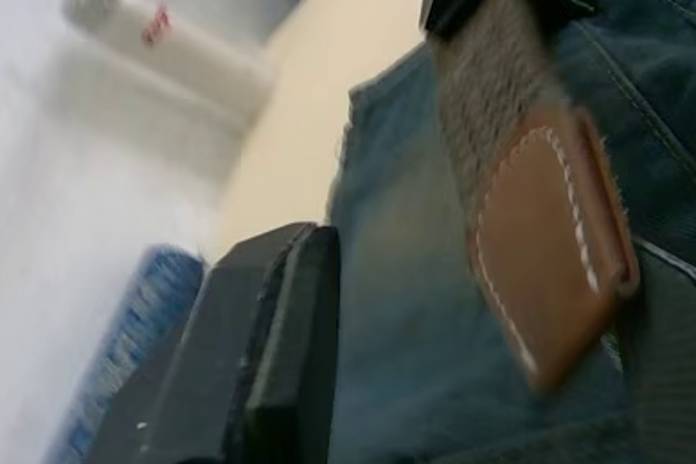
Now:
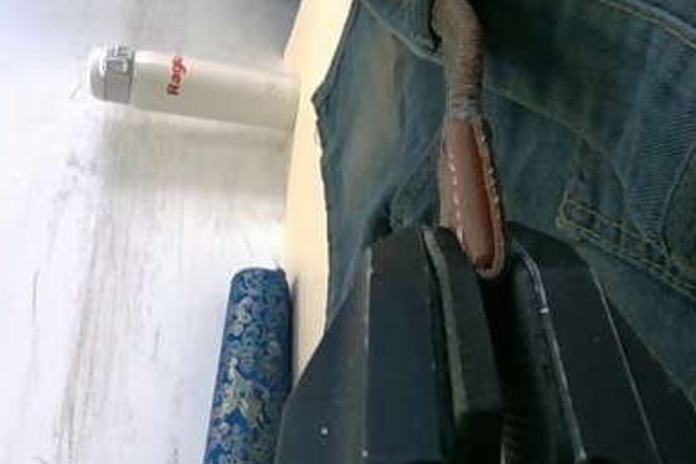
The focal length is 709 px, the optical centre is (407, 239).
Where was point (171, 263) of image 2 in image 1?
[85, 214]
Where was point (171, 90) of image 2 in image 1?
[146, 38]
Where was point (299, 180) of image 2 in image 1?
[249, 178]
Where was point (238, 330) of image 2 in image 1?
[139, 306]
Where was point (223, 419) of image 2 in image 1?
[94, 398]
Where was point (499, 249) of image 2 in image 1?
on the gripper
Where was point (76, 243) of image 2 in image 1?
out of view
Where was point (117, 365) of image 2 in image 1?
out of view
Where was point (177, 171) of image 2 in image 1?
[121, 121]
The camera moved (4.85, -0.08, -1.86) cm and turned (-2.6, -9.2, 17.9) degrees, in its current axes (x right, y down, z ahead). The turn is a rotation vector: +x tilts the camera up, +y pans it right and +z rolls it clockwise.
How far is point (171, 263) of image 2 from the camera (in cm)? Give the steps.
Match in image 1: (85, 214)
Lens distortion: small
Corrected for the turn = (85, 214) rotated by (2.6, 9.2, -17.9) degrees = (215, 262)
Disparity in x = 215 - 171 = 44 px
Pixels from centre = 215 - 407 = -192 px
Depth = (focal length × move right - pixels from centre × move ahead) / disparity = (709 × 4.85 - (-192) × (-1.86)) / 44 = (3438.65 - 357.12) / 44 = 3081.53 / 44 = 70.0 cm
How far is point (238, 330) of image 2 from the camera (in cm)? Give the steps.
Match in image 1: (139, 306)
Lens distortion: small
Corrected for the turn = (139, 306) rotated by (2.6, 9.2, -17.9) degrees = (289, 330)
Disparity in x = 289 - 238 = 51 px
Pixels from centre = 289 - 407 = -118 px
Depth = (focal length × move right - pixels from centre × move ahead) / disparity = (709 × 4.85 - (-118) × (-1.86)) / 51 = (3438.65 - 219.48) / 51 = 3219.17 / 51 = 63.1 cm
